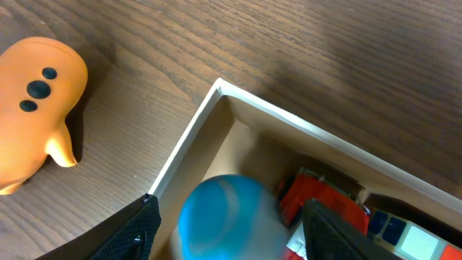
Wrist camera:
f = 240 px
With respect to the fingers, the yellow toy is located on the left.
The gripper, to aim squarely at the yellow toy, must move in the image up.
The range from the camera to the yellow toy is 16.7 centimetres.
